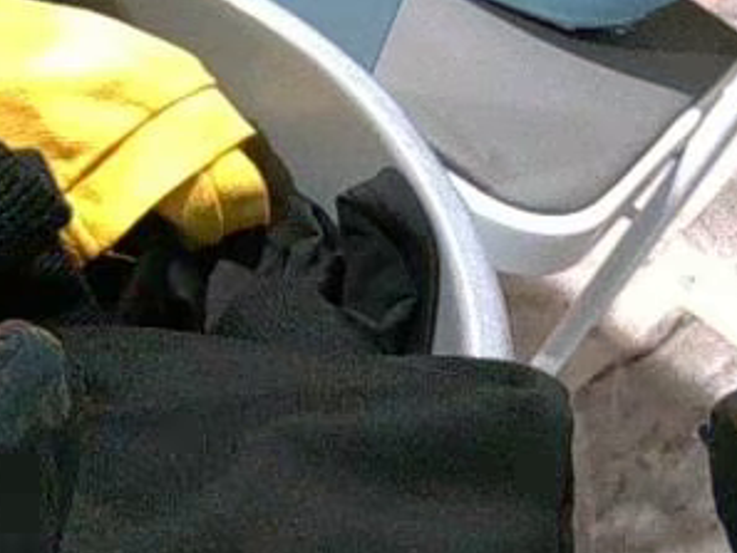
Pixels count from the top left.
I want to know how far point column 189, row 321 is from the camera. 31.3 centimetres.
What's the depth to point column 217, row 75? 36.6 centimetres.
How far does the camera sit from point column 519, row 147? 64.4 centimetres.
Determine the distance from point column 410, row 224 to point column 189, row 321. 7.6 centimetres.
